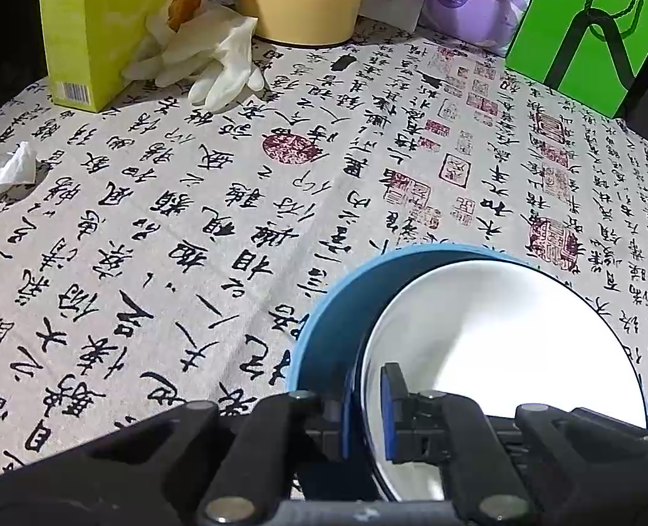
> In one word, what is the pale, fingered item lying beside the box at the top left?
Glove
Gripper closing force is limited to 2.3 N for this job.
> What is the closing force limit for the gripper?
2.3 N
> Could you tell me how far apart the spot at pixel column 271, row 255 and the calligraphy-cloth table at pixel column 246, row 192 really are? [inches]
My estimate is 2.2 in.
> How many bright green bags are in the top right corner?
Just one
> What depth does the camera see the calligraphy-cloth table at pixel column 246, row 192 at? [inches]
Estimated at 12.1 in.
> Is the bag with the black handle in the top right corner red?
No, the bag with the black handle is green.
